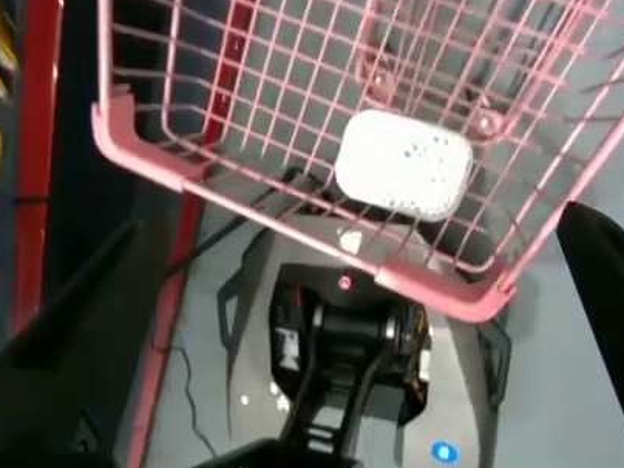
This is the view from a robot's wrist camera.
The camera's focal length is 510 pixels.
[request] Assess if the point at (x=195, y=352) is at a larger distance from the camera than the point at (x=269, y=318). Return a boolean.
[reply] true
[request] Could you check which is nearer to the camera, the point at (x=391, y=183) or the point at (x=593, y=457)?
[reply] point at (x=391, y=183)
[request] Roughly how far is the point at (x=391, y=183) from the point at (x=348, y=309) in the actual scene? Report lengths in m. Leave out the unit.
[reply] 0.67
